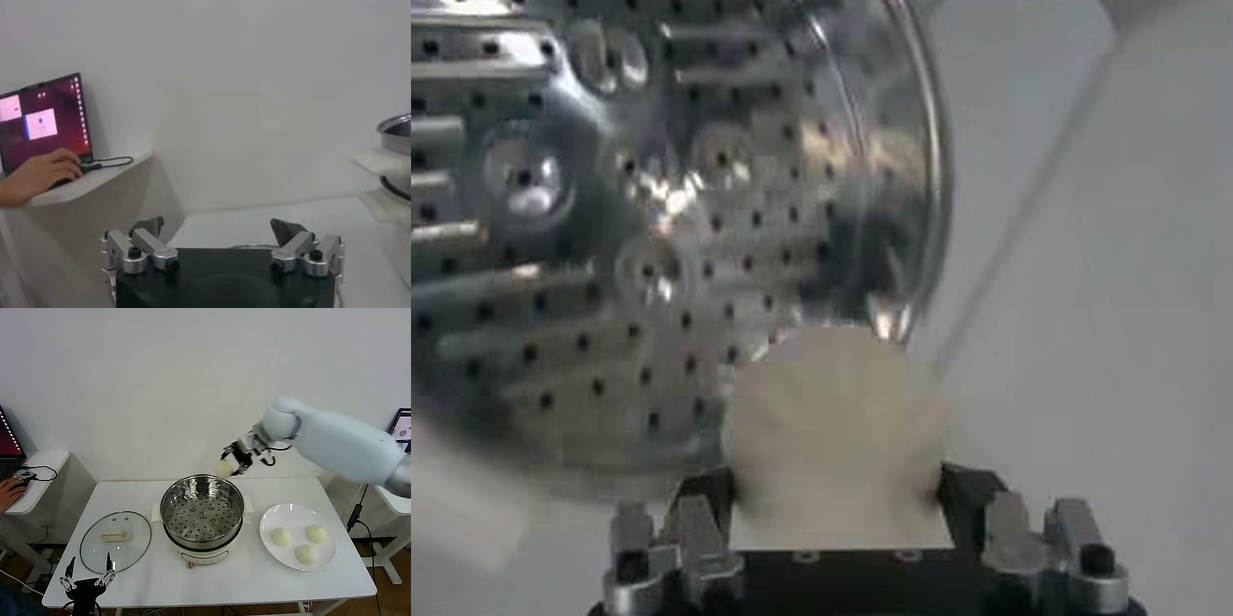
closest to cam between the spot at pixel (876, 582) and the spot at pixel (1208, 305)?
A: the spot at pixel (876, 582)
B: the spot at pixel (1208, 305)
A: the spot at pixel (876, 582)
Quick one: depth of the spot at pixel (784, 270)?
A: 83.4 cm
B: 38.6 cm
C: 179.9 cm
D: 388.3 cm
B: 38.6 cm
How far is the spot at pixel (677, 103) from where the picture was taken?
A: 12.2 cm
B: 17.5 cm
C: 36.0 cm
D: 25.1 cm
C: 36.0 cm
Camera distance of the spot at pixel (1139, 152)?
A: 185.2 cm
B: 306.4 cm
C: 67.7 cm
D: 112.0 cm
C: 67.7 cm
The spot at pixel (536, 178) is how far from the camera?
A: 15.0 cm
B: 32.4 cm
B: 32.4 cm
Give me the range from the camera to the spot at pixel (512, 373).
A: 31.5 cm
B: 14.4 cm
A: 31.5 cm
If you stretched a string from the spot at pixel (876, 582) straight to the spot at pixel (536, 178), how long would it be?
A: 58.3 cm
B: 25.3 cm
C: 38.4 cm
B: 25.3 cm
How far are the spot at pixel (1139, 152) and the spot at pixel (512, 373) from each other?
A: 111.5 cm
B: 31.9 cm
C: 59.6 cm
C: 59.6 cm
